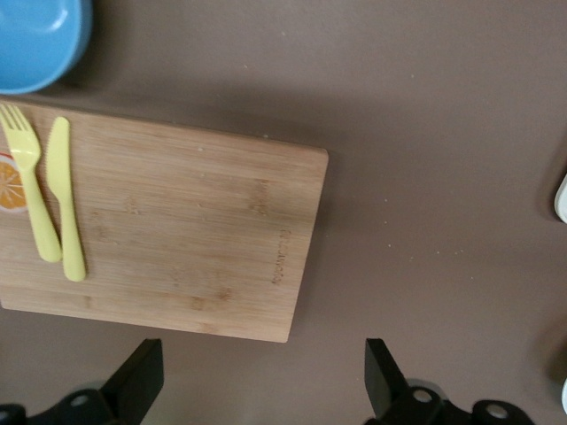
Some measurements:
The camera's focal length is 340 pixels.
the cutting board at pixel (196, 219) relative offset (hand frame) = 8 centimetres to the left, 4 centimetres up, 18 centimetres forward
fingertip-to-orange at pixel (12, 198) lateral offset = 25 centimetres to the left
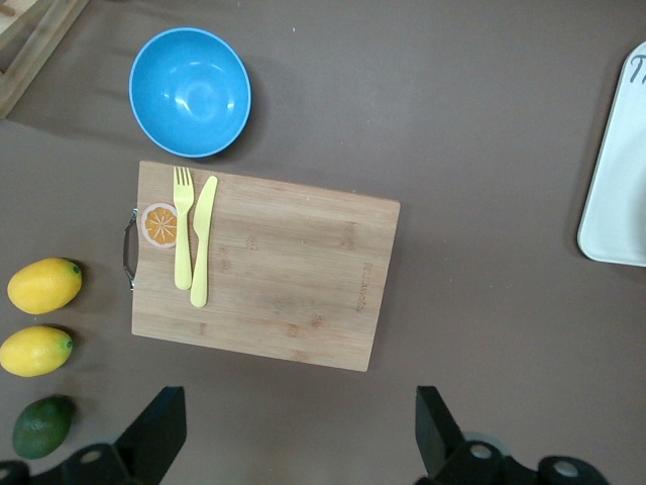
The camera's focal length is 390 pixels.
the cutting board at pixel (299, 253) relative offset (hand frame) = 2 centimetres to the left, 2 centimetres up, 34 centimetres forward
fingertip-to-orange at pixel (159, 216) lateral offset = 20 centimetres to the left
